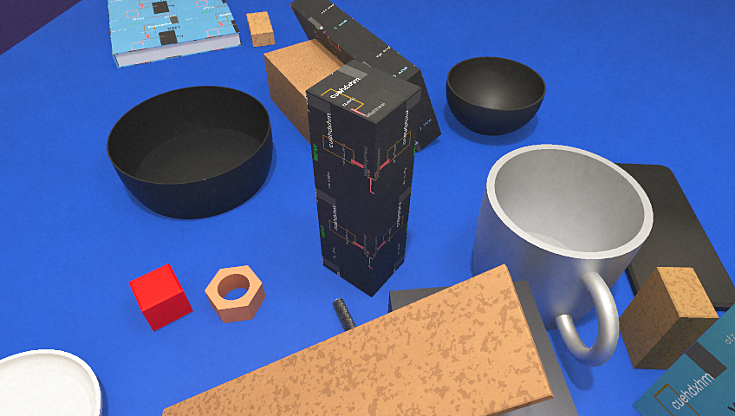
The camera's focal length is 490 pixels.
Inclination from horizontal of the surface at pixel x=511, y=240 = 90°
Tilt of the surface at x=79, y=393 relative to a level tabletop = 0°
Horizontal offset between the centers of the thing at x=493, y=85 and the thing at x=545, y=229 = 181 millimeters
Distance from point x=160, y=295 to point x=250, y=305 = 55 millimeters
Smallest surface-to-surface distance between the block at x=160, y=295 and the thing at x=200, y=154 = 55 millimeters
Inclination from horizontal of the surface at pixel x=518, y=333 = 34°
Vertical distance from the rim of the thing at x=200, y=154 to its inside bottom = 42 millimeters
